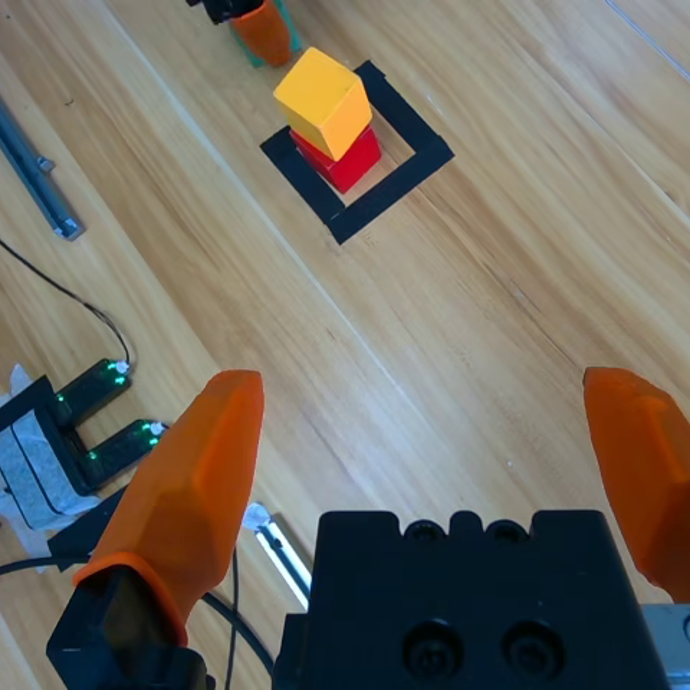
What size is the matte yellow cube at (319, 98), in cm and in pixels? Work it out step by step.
True size: about 5.5 cm
Opposite edges: (288, 73), (362, 132)
Apparent size = sqrt((362 - 288)^2 + (132 - 73)^2) = 95 px
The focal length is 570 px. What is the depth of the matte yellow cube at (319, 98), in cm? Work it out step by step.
Distance = focal length * true size / apparent size = 570 * 5.5 / 95 = 33.0 cm
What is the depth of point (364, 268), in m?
0.390
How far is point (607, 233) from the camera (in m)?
0.371
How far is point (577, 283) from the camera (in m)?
0.369
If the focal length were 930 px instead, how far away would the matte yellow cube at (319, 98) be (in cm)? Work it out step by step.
Distance = focal length * true size / apparent size = 930 * 5.5 / 95 = 53.8 cm
